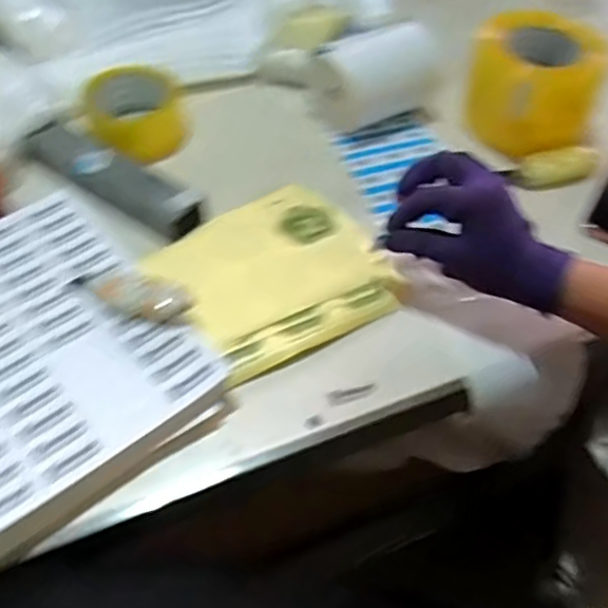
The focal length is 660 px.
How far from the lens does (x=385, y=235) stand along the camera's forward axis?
52.4 cm

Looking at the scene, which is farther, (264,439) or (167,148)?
(167,148)

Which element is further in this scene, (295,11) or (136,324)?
(295,11)

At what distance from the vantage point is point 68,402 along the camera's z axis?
46.9cm

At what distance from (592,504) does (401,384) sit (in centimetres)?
43.1

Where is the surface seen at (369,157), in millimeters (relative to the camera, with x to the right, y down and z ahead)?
(69, -153, 685)

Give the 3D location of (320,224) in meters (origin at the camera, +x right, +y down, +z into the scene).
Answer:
(0.015, -0.073, 0.602)

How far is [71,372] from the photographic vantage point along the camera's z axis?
48.3cm

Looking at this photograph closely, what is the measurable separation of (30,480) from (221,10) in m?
0.59

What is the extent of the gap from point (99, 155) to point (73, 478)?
31.8 cm

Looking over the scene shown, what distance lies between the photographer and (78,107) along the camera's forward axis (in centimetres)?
65.9

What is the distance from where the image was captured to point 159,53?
2.448 feet

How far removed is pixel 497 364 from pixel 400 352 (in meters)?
0.08

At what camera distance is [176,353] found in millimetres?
494

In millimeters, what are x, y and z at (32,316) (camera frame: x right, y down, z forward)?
(-211, 9, 514)

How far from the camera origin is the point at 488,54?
63.1 cm

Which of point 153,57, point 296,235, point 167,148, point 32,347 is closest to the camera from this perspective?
point 32,347

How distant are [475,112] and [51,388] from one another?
19.29 inches

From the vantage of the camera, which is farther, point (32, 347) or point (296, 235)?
point (296, 235)

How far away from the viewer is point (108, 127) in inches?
25.94

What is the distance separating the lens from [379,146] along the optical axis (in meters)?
0.69

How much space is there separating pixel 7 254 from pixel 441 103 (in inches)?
18.28

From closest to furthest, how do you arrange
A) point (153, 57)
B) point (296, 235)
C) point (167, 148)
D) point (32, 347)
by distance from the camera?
1. point (32, 347)
2. point (296, 235)
3. point (167, 148)
4. point (153, 57)
